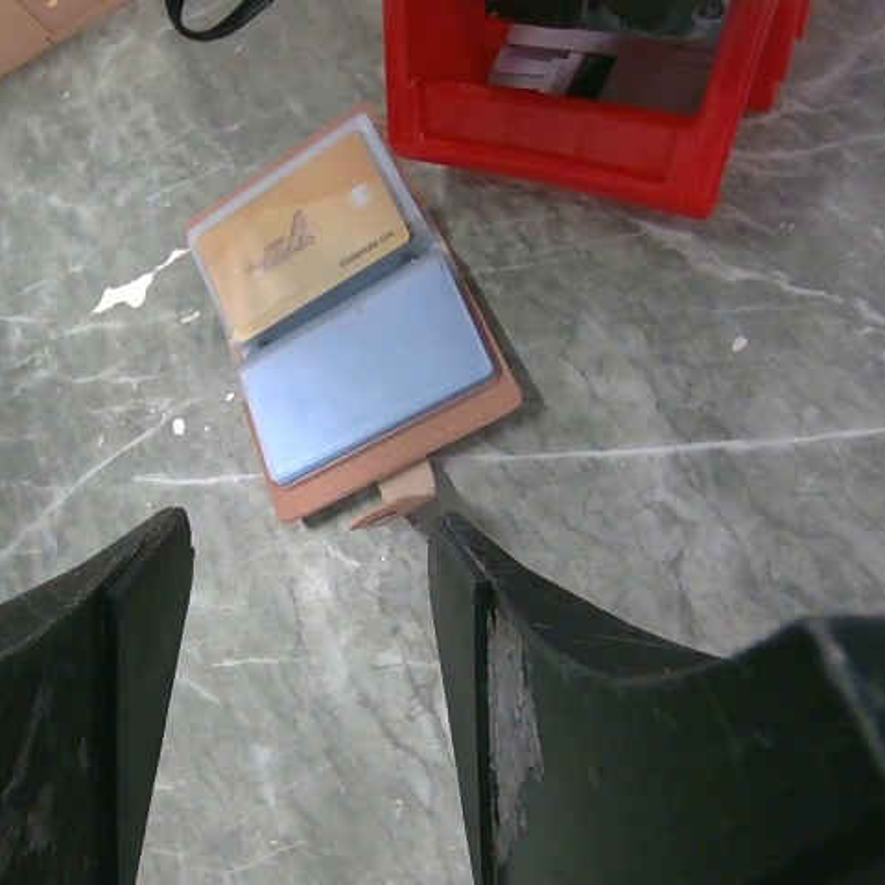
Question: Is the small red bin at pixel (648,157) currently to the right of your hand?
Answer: yes

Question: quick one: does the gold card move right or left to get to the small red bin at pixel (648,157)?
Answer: right

